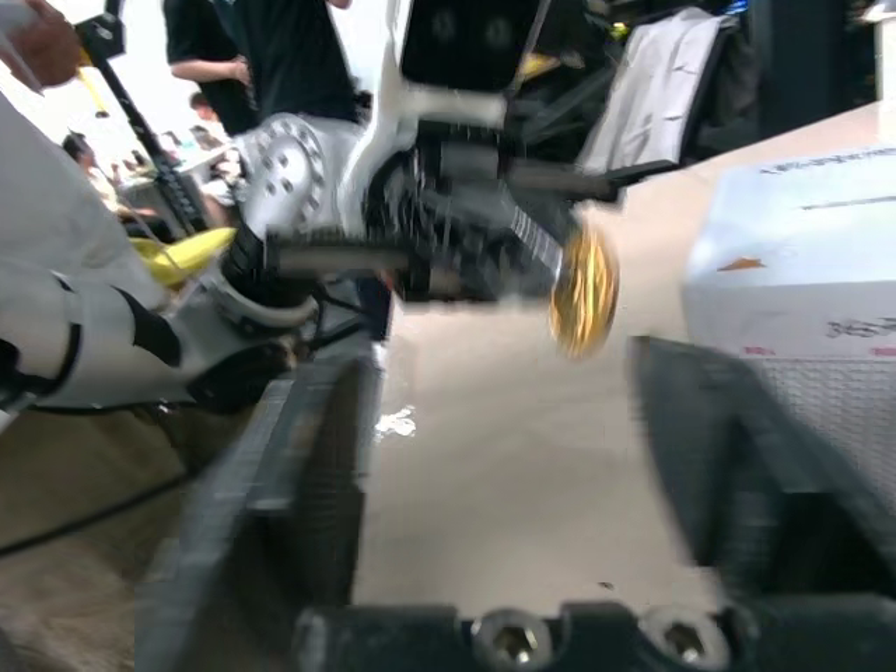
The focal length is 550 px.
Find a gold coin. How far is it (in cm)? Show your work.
Position in the image: (585, 293)
Edges: (554, 288), (616, 301)
Size in the image = √((616 - 554)² + (301 - 288)²) = 63 px
Physical size ≈ 1.2 cm
Depth = focal length · physical size / size in the image = 550 · 1.2 / 63 = 10.5 cm
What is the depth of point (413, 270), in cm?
17.3
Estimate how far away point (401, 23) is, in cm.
16.5
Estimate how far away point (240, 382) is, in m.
0.346
